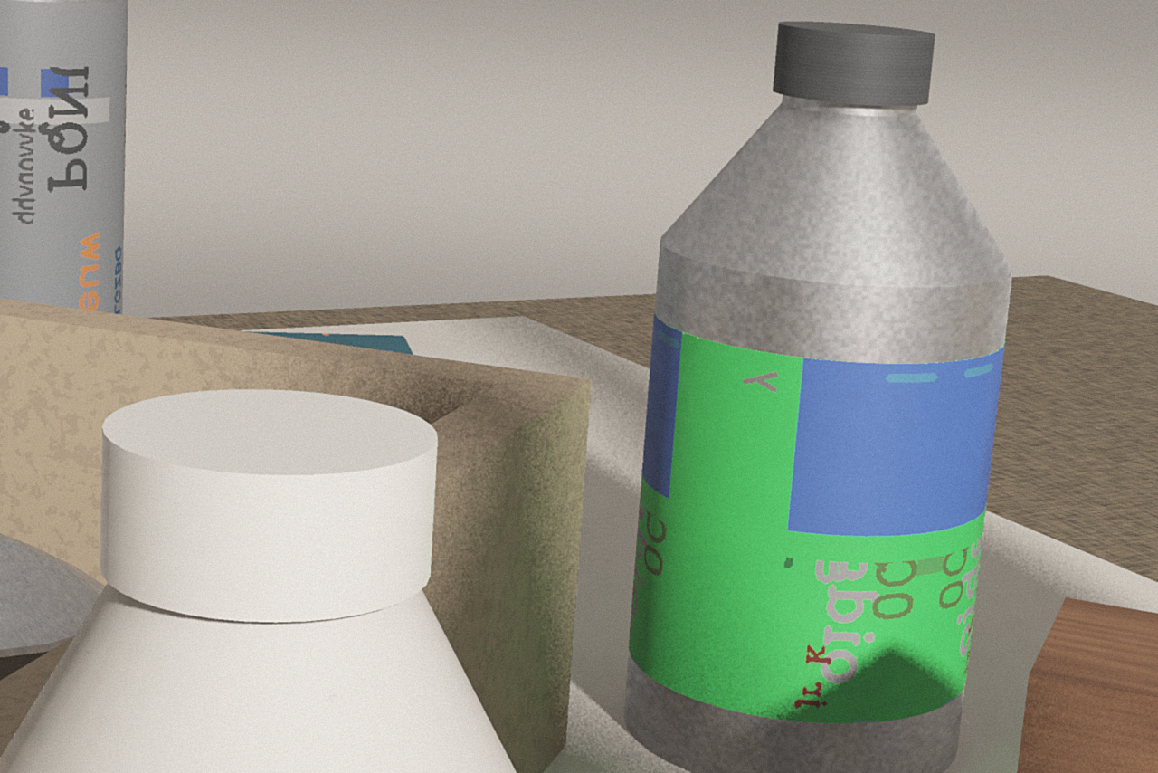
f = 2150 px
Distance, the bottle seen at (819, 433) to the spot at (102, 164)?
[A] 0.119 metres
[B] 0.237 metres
[B] 0.237 metres
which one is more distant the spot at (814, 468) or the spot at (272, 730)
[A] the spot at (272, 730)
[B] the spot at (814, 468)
[B] the spot at (814, 468)
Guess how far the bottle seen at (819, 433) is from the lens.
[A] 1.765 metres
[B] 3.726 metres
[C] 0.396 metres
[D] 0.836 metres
[C] 0.396 metres
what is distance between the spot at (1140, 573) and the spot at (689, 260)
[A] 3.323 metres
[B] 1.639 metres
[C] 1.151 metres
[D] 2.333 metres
[A] 3.323 metres
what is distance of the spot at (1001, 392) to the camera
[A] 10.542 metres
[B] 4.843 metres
[B] 4.843 metres
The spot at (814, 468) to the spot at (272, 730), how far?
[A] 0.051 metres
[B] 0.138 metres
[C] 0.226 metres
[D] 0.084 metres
[C] 0.226 metres
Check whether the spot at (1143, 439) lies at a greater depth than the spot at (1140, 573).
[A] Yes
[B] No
[A] Yes
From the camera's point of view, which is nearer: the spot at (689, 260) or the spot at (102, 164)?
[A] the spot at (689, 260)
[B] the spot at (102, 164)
[A] the spot at (689, 260)
